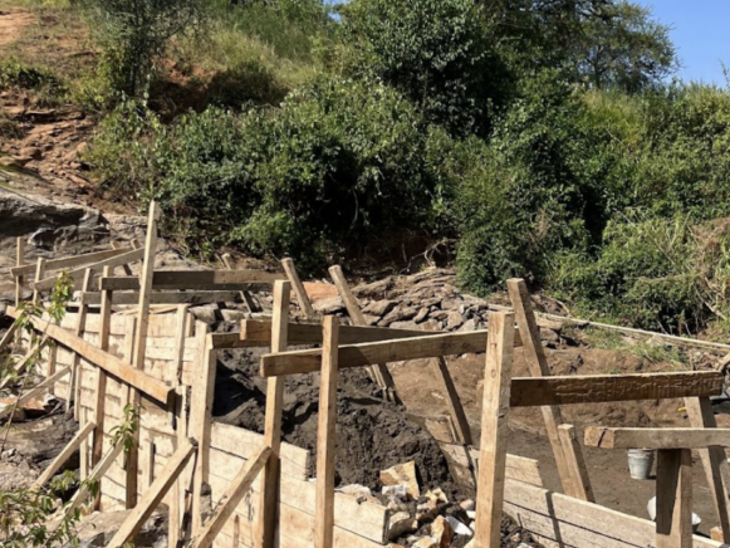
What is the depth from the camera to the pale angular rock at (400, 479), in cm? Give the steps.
Edge pixels: (379, 480), (418, 480)
True size across the view ≈ 27.2 cm
Size in the image = 418 - 379 = 39 px
Focal length ≈ 940 px
Distance = focal length · true size / size in the image = 940 · 27.2 / 39 = 655.6 cm
